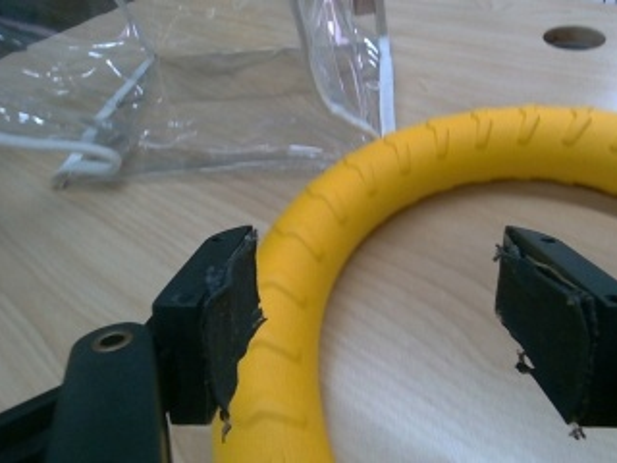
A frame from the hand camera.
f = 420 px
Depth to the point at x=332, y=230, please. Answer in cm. 20.0
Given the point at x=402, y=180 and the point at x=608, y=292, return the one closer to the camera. point at x=608, y=292
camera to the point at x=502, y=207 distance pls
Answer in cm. 23.1
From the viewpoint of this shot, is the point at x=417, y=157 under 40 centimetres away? Yes.
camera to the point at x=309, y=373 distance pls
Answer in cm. 15.8
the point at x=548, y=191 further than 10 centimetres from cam Yes.
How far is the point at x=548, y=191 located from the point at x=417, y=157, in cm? 8.2
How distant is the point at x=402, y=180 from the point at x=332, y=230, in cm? 5.2
